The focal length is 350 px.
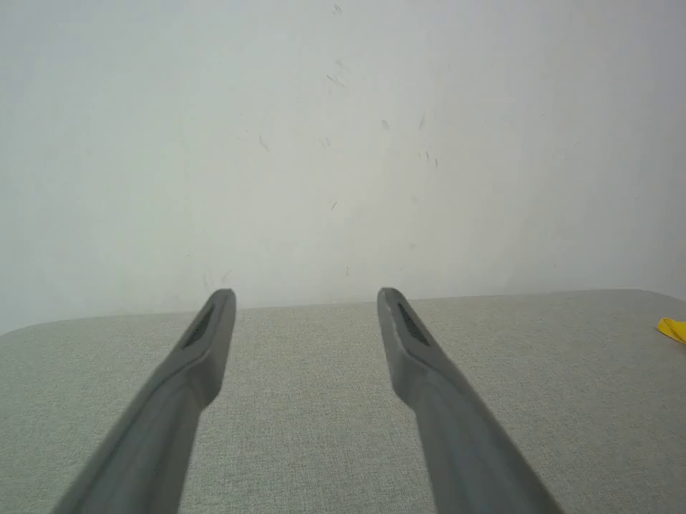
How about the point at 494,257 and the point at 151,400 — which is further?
the point at 494,257

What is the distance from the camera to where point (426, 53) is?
566mm

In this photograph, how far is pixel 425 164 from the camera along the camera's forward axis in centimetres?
62.9

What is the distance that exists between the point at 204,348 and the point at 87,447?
29.5 centimetres

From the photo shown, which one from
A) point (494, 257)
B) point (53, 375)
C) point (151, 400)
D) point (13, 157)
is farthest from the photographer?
point (494, 257)

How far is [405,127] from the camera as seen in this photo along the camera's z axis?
0.601 metres

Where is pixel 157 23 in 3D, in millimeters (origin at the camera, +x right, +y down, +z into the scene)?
(-271, -342, 483)

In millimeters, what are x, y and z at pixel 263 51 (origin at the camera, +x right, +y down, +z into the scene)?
(-122, -315, 522)

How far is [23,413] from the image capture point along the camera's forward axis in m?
0.305

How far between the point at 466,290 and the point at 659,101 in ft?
1.647

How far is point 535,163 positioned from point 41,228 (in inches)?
34.58

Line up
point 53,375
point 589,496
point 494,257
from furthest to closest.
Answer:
1. point 494,257
2. point 53,375
3. point 589,496

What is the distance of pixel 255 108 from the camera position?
54.8 cm

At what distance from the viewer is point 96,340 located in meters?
0.423

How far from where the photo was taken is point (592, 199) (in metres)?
0.715

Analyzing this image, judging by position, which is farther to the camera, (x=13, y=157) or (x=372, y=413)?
(x=13, y=157)

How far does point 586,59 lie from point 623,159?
0.690 feet

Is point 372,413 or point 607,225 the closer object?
point 372,413

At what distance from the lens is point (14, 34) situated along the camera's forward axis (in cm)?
45.1

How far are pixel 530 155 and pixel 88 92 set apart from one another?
74.8 cm

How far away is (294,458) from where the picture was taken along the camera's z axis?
10.58 inches

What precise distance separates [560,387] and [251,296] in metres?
0.495

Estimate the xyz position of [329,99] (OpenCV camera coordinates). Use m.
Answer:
(-0.022, -0.254, 0.563)
